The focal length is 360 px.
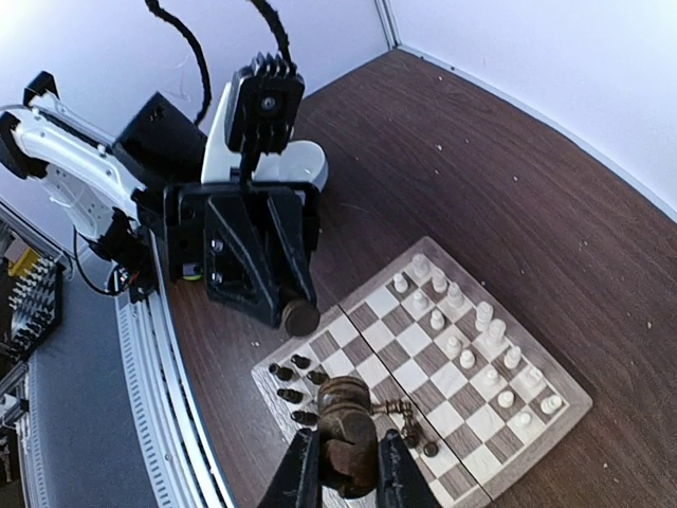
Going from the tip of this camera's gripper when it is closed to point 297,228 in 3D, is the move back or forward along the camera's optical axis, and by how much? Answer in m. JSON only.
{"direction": "forward", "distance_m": 0.097}

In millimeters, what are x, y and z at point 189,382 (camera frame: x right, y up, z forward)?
(-228, -194, 474)

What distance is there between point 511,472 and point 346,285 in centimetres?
30.9

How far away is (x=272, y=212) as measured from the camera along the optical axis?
192mm

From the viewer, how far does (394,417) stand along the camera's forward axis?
13.68 inches

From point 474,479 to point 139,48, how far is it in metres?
0.86

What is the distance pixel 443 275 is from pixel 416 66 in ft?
1.77

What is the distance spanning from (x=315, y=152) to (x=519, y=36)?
40.1 centimetres

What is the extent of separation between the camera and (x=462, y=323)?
379mm

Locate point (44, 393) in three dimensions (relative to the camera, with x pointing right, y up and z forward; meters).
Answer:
(-0.658, -0.313, 0.556)

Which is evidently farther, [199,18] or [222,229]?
[199,18]

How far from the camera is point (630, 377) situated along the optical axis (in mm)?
297

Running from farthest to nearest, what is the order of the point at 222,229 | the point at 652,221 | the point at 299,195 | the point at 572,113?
the point at 572,113 > the point at 652,221 > the point at 299,195 > the point at 222,229

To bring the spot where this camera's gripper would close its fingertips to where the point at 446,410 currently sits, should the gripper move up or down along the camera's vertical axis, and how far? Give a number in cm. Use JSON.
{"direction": "down", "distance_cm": 10.9}

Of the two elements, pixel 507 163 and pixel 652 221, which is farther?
pixel 507 163

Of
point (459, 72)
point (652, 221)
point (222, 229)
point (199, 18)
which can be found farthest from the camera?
point (459, 72)

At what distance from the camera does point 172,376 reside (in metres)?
0.49

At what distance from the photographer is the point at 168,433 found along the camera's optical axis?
0.43 m

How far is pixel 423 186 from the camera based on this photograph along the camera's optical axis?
1.728ft

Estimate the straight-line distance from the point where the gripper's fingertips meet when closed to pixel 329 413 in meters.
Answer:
0.01

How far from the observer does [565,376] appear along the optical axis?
310mm

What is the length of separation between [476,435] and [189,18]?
2.698 feet

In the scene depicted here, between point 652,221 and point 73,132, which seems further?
point 652,221

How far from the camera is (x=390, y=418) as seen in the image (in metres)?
0.35

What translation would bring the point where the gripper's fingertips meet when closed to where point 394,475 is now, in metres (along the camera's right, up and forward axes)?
(0.009, 0.006, -0.025)

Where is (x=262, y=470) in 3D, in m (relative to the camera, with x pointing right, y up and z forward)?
(-0.099, -0.269, 0.377)

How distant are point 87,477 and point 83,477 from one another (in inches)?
0.56
